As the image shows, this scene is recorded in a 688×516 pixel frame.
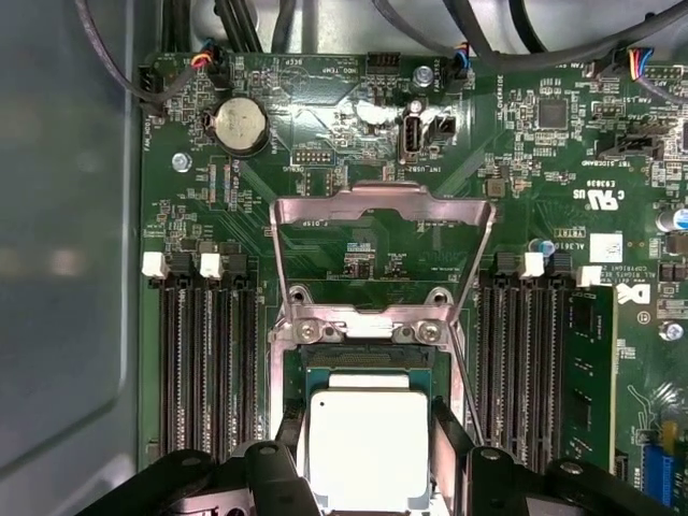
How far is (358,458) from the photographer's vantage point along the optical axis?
146mm

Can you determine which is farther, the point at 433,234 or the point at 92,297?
the point at 433,234

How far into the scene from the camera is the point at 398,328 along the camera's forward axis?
0.536 feet

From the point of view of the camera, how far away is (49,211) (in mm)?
118

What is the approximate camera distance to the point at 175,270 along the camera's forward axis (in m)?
0.149

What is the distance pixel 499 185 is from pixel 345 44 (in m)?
0.088

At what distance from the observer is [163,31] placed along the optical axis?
0.179 m

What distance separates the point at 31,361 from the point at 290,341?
0.267 feet

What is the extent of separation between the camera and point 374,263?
0.547 ft

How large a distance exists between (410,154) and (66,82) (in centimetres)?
11.1

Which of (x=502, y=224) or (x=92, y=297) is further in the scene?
(x=502, y=224)

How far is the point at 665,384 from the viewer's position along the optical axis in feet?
0.550

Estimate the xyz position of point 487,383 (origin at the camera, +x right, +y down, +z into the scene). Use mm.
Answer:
(57, 45, 165)

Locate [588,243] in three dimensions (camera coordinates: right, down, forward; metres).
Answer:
(0.098, -0.009, 0.167)

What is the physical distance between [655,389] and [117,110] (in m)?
0.232

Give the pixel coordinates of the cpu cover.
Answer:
(382, 197)

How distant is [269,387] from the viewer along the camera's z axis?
165 mm
